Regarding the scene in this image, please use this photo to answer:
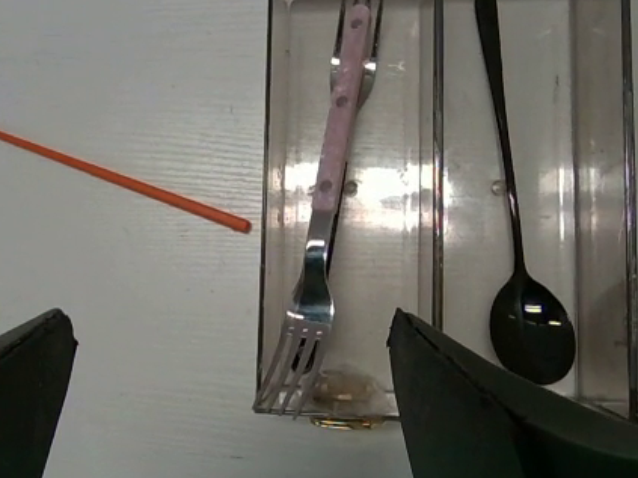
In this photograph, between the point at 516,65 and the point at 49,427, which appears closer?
the point at 49,427

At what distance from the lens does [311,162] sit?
1.096 ft

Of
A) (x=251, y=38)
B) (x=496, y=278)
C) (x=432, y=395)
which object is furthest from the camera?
(x=251, y=38)

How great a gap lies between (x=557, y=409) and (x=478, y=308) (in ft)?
0.771

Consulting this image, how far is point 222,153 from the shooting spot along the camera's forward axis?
0.338 metres

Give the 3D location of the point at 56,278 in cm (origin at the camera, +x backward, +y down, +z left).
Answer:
(-33.6, 2.3, 15.6)

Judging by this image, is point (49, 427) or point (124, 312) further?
point (124, 312)

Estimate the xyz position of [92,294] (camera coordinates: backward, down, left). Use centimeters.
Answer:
(-33.4, 3.3, 13.3)

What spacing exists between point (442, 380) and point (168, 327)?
24.3 centimetres

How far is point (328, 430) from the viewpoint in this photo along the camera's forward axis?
31.9cm

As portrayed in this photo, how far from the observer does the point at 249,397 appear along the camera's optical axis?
323mm

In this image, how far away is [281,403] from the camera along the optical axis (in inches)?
10.45

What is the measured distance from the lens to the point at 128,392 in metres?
0.327

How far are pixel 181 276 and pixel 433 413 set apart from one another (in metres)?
0.237

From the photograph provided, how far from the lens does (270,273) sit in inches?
12.78

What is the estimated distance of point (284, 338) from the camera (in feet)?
0.926

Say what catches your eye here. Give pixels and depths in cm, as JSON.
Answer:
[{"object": "black spoon", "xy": [519, 312], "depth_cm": 30.7}, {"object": "containers", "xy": [438, 116], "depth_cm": 30.2}, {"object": "red chopstick", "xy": [112, 177], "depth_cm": 33.8}]

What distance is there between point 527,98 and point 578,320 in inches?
4.73
